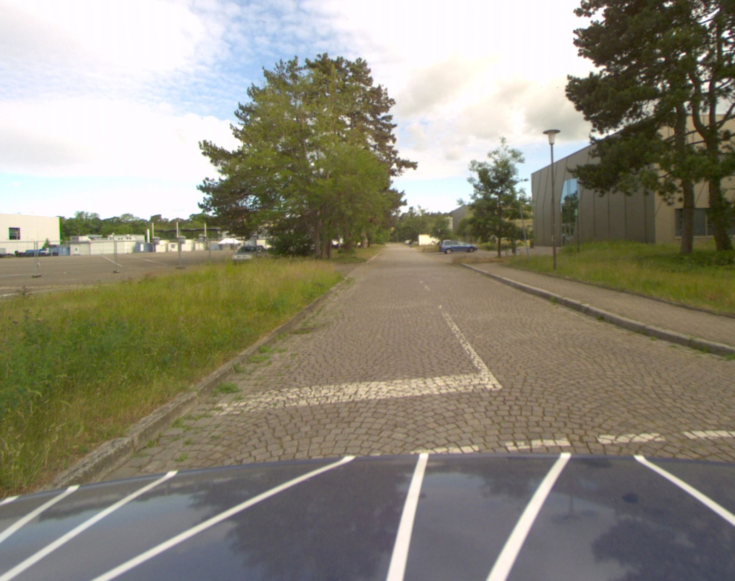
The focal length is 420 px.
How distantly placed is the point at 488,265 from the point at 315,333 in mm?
16755

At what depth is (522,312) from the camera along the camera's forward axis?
31.1ft

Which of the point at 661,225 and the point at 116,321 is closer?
the point at 116,321

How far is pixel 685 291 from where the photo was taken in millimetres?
8663

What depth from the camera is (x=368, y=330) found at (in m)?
8.21

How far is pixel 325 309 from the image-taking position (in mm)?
11377

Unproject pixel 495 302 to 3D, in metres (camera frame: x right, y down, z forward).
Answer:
(3.42, 0.32, 10.85)

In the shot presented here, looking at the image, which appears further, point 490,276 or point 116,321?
point 490,276

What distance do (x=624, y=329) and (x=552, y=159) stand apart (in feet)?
32.0

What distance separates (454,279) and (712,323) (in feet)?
35.8

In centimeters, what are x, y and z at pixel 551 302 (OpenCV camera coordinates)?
(480, 32, 1043)

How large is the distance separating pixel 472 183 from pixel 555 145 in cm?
1250

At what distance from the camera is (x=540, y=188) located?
2013 inches

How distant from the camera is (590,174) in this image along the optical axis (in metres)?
18.6

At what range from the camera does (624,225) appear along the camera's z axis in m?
32.0

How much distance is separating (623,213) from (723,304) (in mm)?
28973

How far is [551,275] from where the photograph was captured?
15.1 metres

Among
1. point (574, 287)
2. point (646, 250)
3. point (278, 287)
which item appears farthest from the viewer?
point (646, 250)

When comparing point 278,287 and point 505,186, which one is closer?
point 278,287

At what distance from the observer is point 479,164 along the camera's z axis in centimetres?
2702

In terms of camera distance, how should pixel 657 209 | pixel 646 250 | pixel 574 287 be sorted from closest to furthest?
1. pixel 574 287
2. pixel 646 250
3. pixel 657 209

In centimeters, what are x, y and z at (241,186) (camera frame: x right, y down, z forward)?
(-1033, -880, 3627)

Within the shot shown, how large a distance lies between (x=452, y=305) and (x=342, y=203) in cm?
1877
